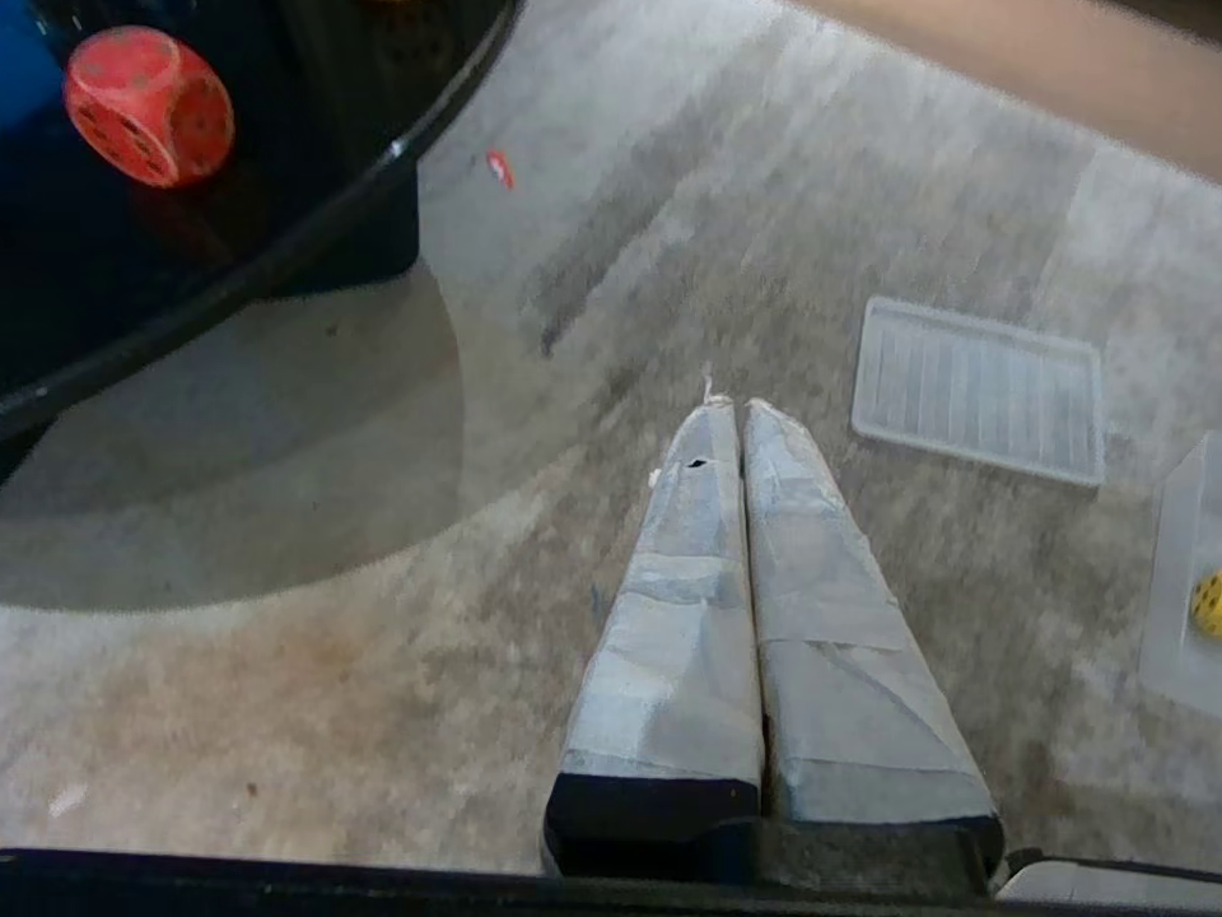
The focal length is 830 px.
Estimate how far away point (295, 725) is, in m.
0.70
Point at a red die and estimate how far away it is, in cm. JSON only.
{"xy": [145, 97], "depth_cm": 35.3}
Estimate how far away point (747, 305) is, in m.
0.95
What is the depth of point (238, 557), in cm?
76.8
